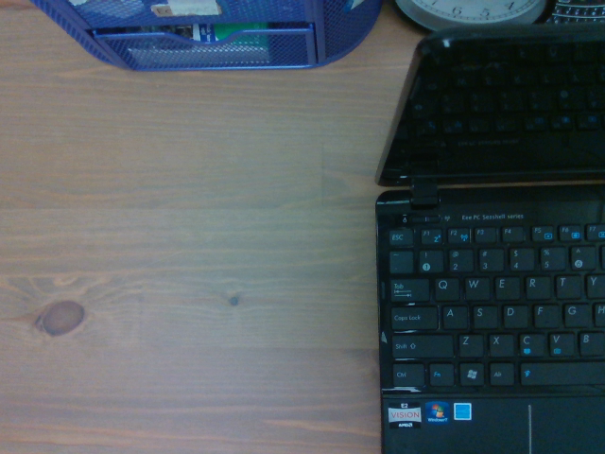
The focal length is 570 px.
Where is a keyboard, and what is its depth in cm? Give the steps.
Location: (491, 312)
Endpoints: (490, 188), (495, 391)
Span in the image = √((495 − 490)² + (391 − 188)²) = 203 px
Real span ≈ 11.5 cm
Distance = focal length × real span ÷ span in the image = 570 × 11.5 ÷ 203 = 32.3 cm
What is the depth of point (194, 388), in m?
0.37
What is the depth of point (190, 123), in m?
0.38
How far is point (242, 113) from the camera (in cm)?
38.4
